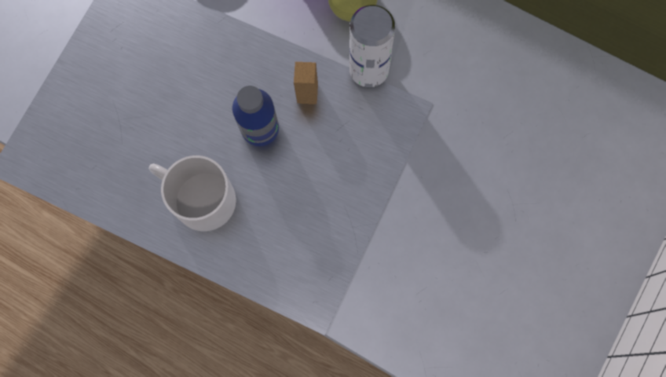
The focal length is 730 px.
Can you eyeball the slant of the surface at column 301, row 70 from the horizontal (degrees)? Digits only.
0
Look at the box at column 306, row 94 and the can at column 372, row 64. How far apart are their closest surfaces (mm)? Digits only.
45
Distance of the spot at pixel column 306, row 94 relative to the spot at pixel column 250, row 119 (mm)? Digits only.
97
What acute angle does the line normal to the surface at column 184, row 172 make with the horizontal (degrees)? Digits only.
1
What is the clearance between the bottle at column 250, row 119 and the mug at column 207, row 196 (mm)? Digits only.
55
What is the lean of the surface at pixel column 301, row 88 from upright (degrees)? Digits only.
0
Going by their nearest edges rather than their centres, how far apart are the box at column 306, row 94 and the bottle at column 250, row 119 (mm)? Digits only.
34
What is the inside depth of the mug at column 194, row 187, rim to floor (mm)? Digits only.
68
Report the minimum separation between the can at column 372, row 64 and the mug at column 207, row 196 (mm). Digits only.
212
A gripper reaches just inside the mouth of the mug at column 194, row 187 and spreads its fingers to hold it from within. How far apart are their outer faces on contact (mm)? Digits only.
74
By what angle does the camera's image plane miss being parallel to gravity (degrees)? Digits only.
76
